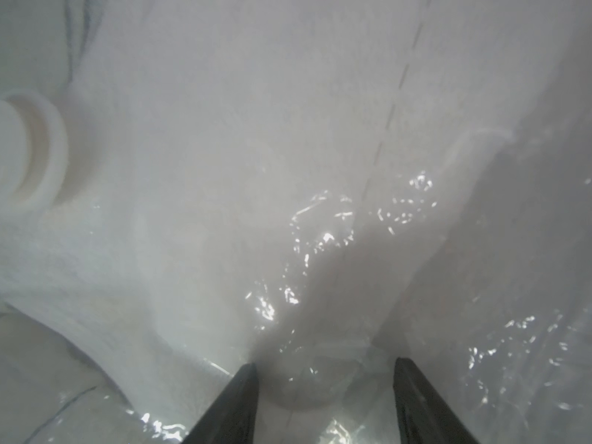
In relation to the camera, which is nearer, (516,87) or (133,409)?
(516,87)

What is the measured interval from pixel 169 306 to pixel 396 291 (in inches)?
3.34

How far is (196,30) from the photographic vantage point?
9.2 cm

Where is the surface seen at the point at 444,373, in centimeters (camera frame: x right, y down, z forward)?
(5.4, 5.1, 8.8)

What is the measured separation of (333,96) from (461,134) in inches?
1.66

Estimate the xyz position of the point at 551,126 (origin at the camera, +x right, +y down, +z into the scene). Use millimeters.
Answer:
(79, -28, 76)

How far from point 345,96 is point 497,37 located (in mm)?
49

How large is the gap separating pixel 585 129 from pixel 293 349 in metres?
0.114

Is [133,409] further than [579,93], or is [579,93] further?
[133,409]

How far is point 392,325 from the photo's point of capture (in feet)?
0.295

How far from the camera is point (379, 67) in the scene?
80mm

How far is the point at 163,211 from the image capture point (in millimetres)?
92

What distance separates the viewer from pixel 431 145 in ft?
0.259

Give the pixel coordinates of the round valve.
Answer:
(10, 150)

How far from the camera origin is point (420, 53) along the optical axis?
0.080 metres

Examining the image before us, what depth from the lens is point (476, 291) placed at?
0.083 meters

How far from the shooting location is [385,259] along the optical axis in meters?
0.085
